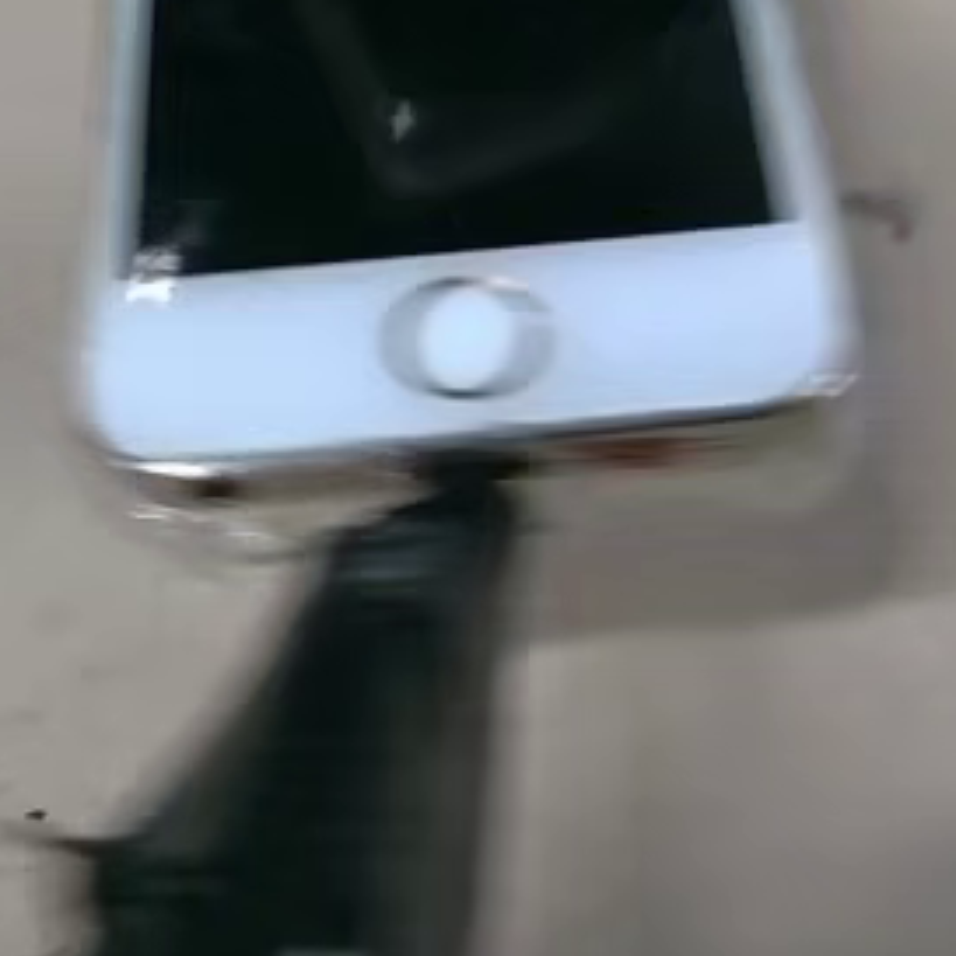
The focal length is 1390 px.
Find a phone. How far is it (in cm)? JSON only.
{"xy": [449, 267], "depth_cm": 11.3}
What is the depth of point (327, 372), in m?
0.111
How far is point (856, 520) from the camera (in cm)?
12.9
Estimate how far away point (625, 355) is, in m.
0.110
